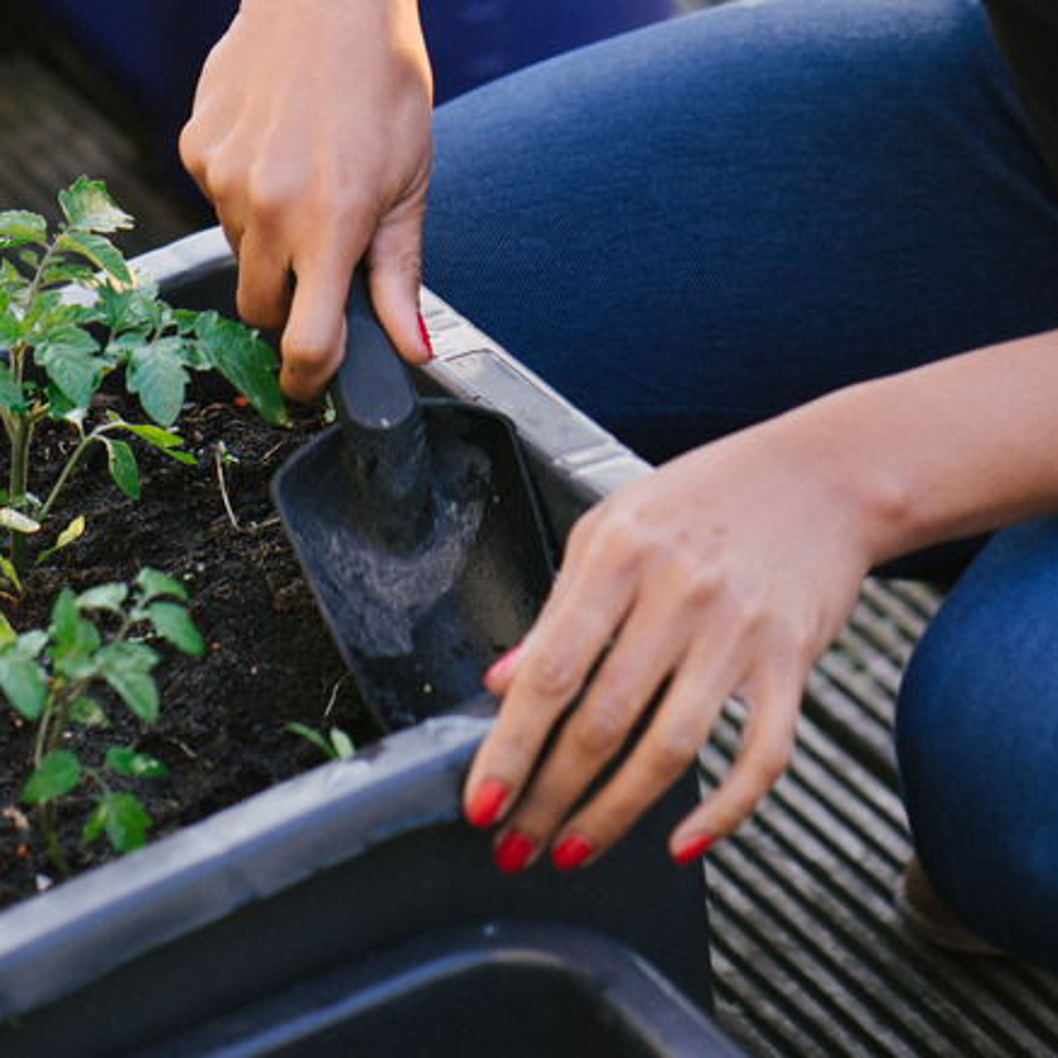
Which of the surface at x=1003, y=269 and the garden trowel is at the front, depth-wise? Answer: the garden trowel
Is the surface at x=972, y=696 at less than 46 centimetres from the camera? Answer: No.
How far back from the lens is the surface at x=479, y=832? Answer: Approximately 93.9 centimetres.
does the surface at x=721, y=675 exceed 40 centimetres in distance from the camera Answer: Yes.
